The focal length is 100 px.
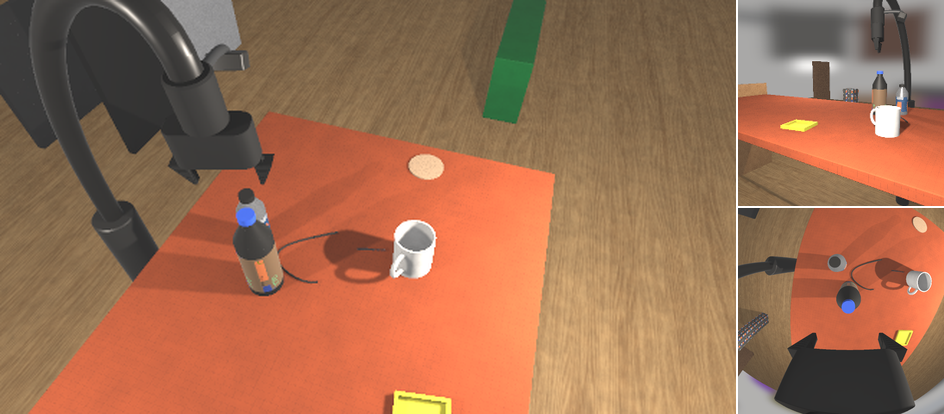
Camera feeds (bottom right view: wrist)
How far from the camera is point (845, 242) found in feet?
1.124

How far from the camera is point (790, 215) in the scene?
788 mm

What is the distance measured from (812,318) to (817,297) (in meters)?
0.104

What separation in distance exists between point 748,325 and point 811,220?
1386mm

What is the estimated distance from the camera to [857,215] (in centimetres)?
28.9

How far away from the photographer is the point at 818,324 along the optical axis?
49.1 cm

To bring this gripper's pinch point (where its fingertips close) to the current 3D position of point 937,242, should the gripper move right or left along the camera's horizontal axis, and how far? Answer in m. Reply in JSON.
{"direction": "right", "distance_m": 0.451}

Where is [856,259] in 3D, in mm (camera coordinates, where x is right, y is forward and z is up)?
(55, 366, 198)

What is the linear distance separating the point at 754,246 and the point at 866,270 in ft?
5.425

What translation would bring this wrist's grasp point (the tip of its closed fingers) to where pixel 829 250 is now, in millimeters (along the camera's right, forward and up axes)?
(-57, 209, 272)

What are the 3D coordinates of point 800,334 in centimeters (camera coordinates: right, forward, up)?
(-21.8, 52.6, -12.4)

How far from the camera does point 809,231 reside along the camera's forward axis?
0.330m

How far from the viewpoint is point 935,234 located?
256 millimetres

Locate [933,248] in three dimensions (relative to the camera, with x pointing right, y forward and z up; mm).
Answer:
(426, 289, 308)

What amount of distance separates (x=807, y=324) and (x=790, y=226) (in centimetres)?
120.1

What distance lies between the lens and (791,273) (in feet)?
3.534

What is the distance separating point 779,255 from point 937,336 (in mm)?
2784

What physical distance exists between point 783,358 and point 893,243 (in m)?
2.288

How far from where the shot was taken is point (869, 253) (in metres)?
0.352

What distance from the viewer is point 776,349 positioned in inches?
63.54

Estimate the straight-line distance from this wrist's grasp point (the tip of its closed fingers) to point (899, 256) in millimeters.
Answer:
397
